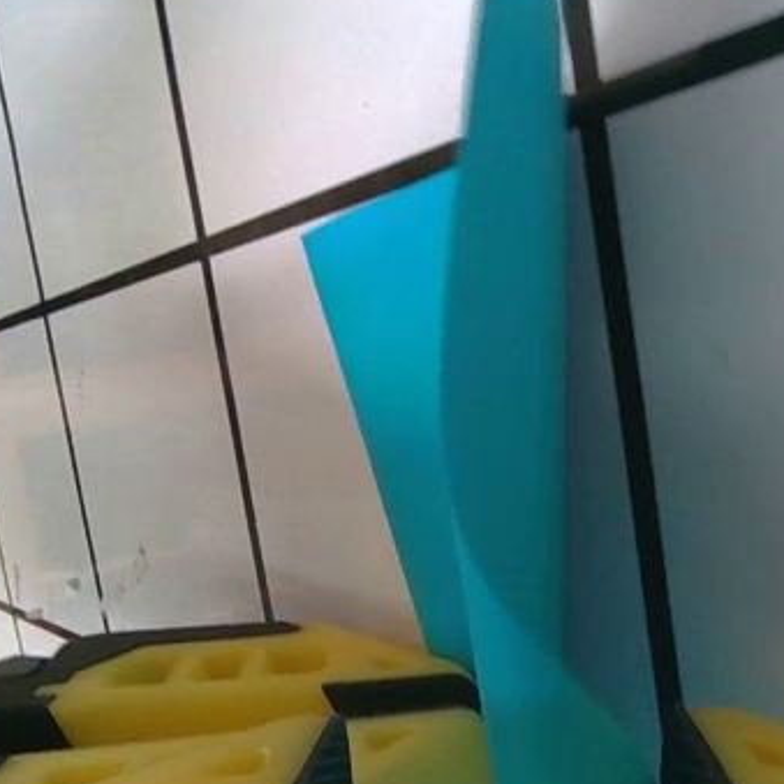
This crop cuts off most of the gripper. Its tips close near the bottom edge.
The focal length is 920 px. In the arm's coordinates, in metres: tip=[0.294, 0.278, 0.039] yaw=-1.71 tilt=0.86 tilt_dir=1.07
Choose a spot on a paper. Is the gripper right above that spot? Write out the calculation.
Paper: pixel (500, 320)
Spot straight below the gripper: (541, 741)
Offset right in the picture ≈ -0.006 m
Offset up in the picture ≈ 0.044 m
Picture right, in the arm's axes = (cos(yaw), sin(yaw)) = (cos(-1.71), sin(-1.71)) = (-0.139, -0.990)
Picture up, in the arm's axes = (-sin(yaw), cos(yaw)) = (0.990, -0.139)
Move = offset right × picture right + offset up × picture up = -0.006 × (-0.139, -0.990) + 0.044 × (0.990, -0.139) = (0.044, 0.000) m
Goal = tip + move = (0.294, 0.278) + (0.044, 0.000) = (0.338, 0.278) m
Distance to move = √(0.044² + 0.000²) = 0.044 m
Lined up (within 0.02 m)? 0.044 ≥ 0.02, so no
